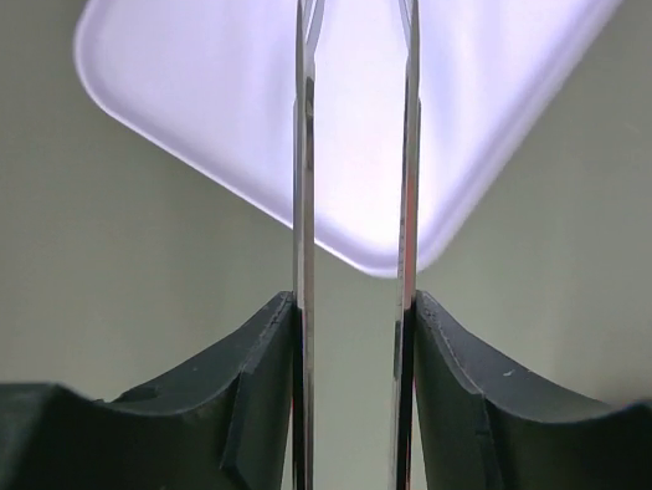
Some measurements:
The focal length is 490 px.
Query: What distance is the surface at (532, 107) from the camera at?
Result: 245 millimetres
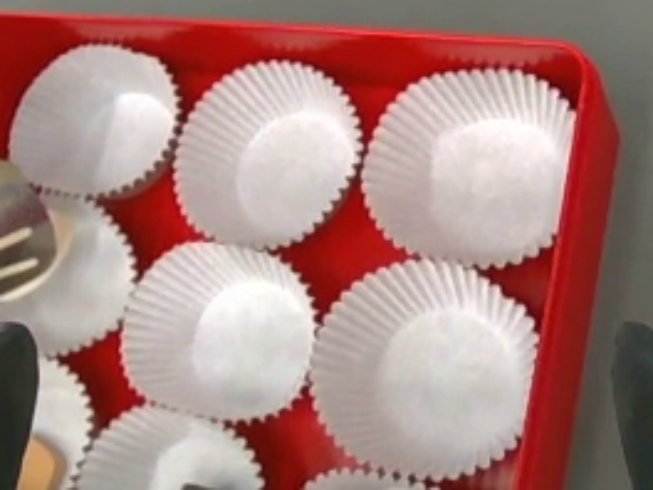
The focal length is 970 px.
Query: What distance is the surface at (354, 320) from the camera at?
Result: 335 millimetres
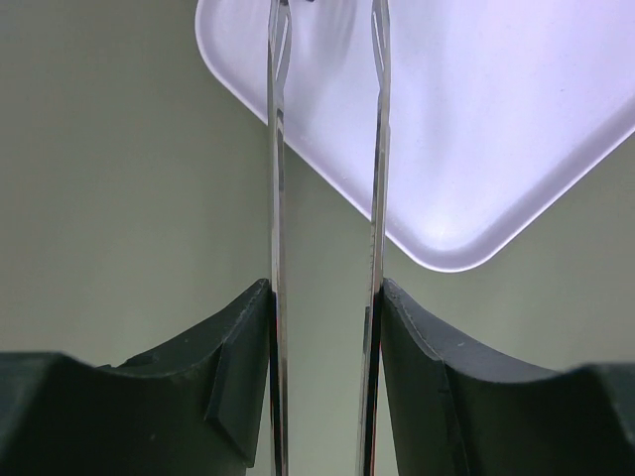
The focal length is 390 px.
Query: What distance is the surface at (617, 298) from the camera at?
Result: 246 millimetres
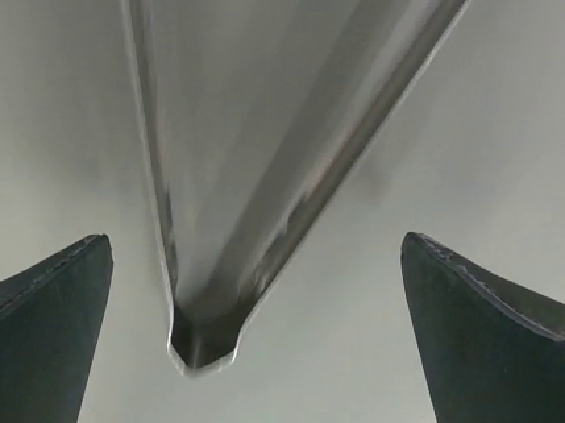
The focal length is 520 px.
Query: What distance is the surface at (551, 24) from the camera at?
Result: 141 millimetres
